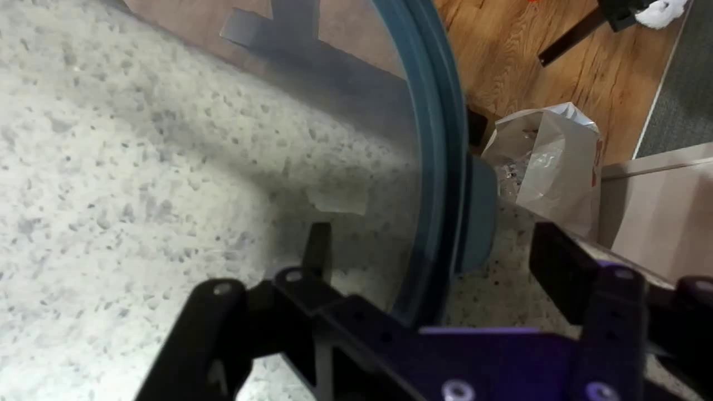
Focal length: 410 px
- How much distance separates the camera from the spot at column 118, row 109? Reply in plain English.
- The depth at the spot at column 118, row 109 is 15.7cm.
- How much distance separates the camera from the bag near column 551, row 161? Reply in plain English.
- The depth at the bag near column 551, row 161 is 76.5cm.
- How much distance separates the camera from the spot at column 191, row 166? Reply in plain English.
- The depth at the spot at column 191, row 166 is 15.9cm.
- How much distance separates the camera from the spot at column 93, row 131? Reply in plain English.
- The depth at the spot at column 93, row 131 is 15.5cm.
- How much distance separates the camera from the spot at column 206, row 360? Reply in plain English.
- The depth at the spot at column 206, row 360 is 8.5cm.
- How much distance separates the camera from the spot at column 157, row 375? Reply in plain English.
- The depth at the spot at column 157, row 375 is 8.1cm.
